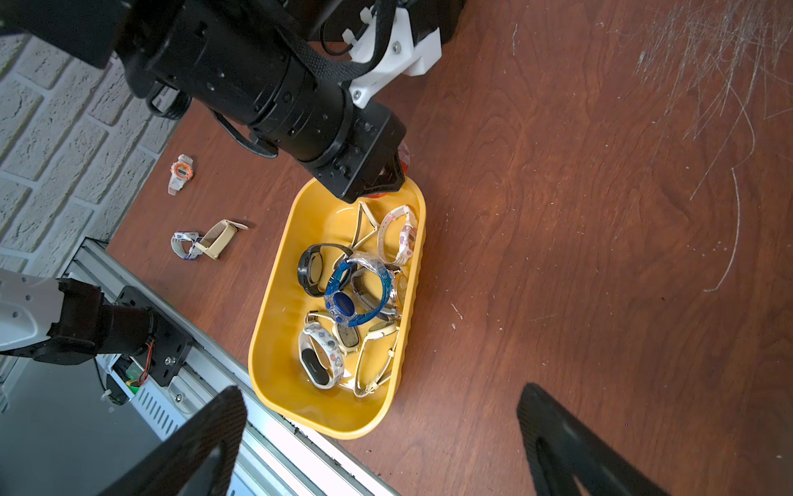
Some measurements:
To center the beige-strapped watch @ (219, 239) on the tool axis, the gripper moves 24.7 centimeters to the left and 9.2 centimeters down.
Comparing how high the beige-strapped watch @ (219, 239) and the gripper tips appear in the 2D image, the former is higher.
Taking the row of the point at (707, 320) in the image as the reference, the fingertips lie below it.
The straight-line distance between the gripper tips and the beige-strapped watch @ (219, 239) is 40.7 centimeters.
